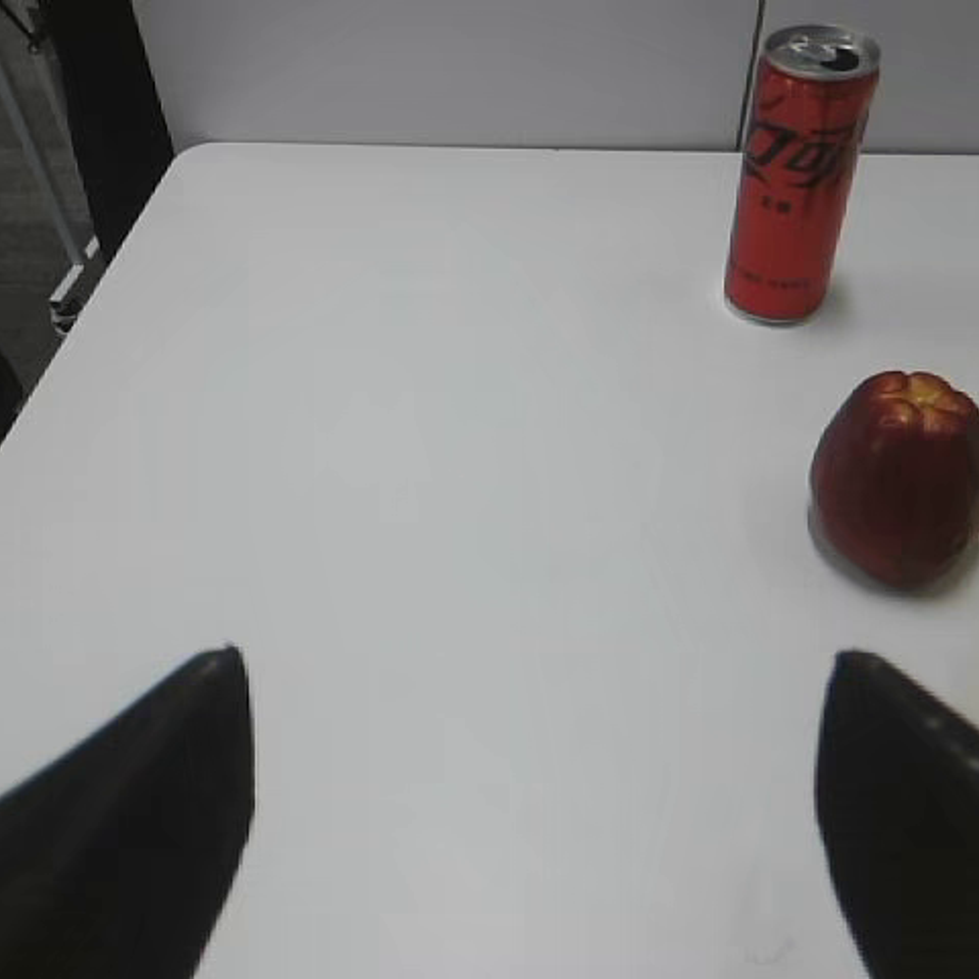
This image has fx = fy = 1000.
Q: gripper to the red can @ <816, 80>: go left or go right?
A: Right.
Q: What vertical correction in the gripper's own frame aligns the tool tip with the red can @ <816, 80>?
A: You'd move 2.9 inches up.
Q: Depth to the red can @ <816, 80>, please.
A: 18.0 inches, roughly.
